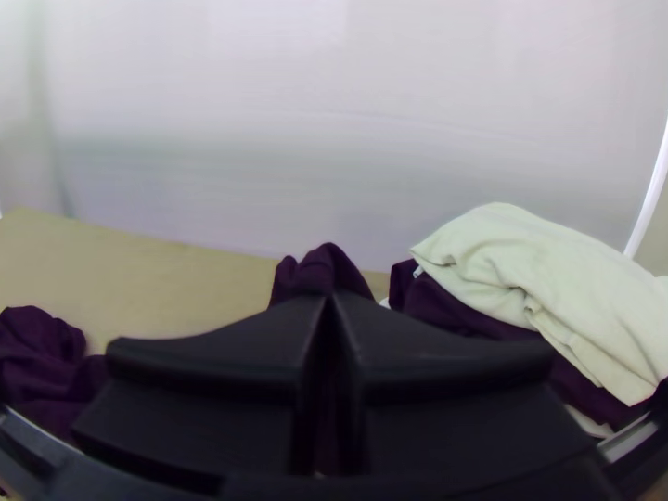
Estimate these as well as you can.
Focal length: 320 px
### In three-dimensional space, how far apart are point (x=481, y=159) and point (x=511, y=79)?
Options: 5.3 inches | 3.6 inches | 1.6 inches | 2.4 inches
5.3 inches

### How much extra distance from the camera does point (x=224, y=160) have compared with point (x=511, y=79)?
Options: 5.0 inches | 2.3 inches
5.0 inches

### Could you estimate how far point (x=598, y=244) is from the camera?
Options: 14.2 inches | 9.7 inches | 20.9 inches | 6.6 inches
9.7 inches

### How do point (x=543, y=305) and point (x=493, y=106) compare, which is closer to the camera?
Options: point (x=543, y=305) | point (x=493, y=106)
point (x=543, y=305)

